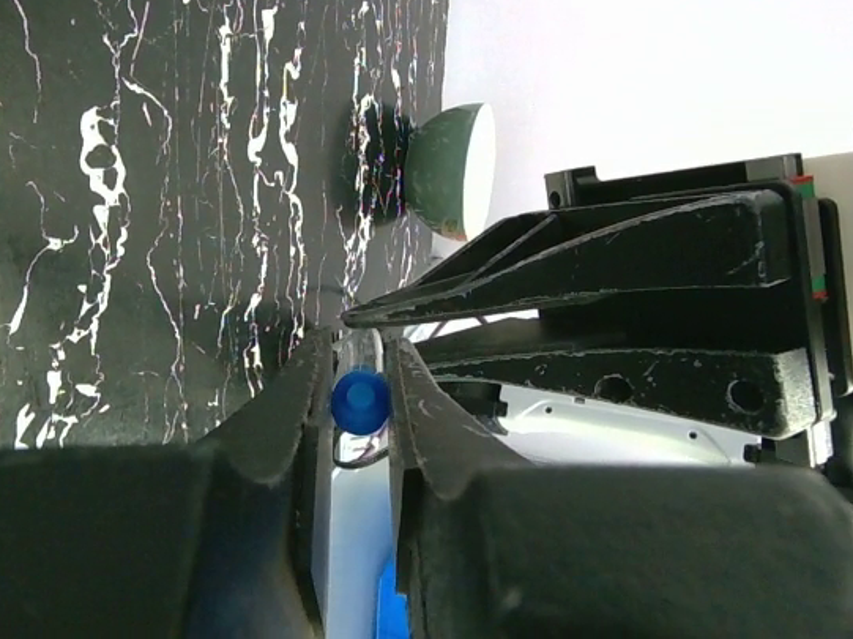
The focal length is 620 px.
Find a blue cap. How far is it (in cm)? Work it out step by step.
Position in the image: (361, 406)
Edges: (360, 369), (360, 434)
Size in the image = 434 - 369 = 65 px
Physical size ≈ 1.2 cm
Depth = focal length × physical size / size in the image = 620 × 1.2 / 65 = 11.4 cm
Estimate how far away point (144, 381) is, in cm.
31.5
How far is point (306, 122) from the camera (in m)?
0.442
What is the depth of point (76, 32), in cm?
24.7
